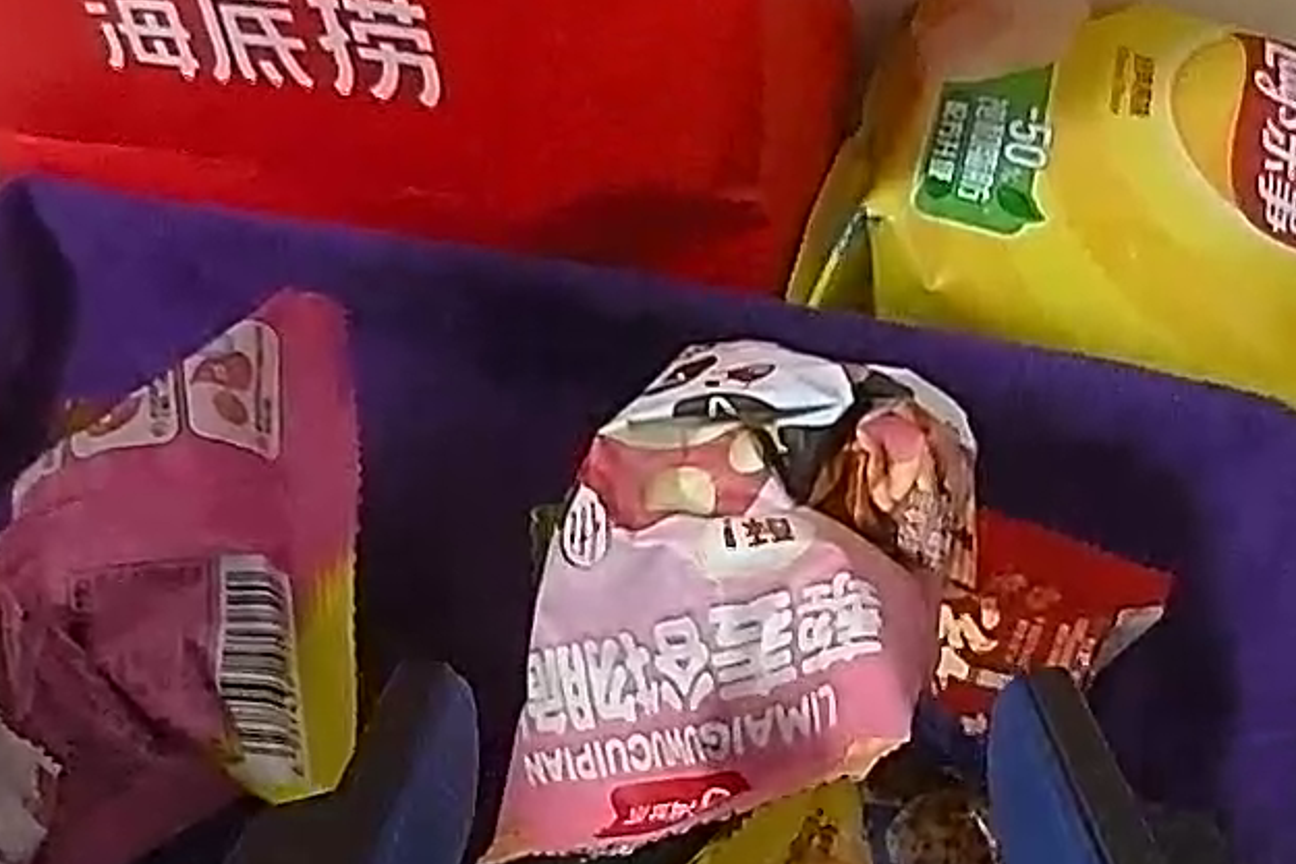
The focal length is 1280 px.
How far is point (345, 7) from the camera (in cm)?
23.7
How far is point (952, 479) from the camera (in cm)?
17.2
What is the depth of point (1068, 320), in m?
0.260
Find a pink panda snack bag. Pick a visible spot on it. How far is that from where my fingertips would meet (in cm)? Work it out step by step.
Where the fingertips would meet: at (742, 716), depth ~ 12.9 cm
Pink panda snack bag: at (759, 545), depth ~ 15.6 cm
Forward = object depth - fingertip depth = 15.6 - 12.9 = 2.7 cm
Right of the fingertips ~ 0.2 cm
Down from the fingertips ~ -1.4 cm
Total distance = sqrt(forward**2 + right**2 + down**2) = sqrt(2.7**2 + 0.2**2 + (-1.4)**2) = 3.0 cm
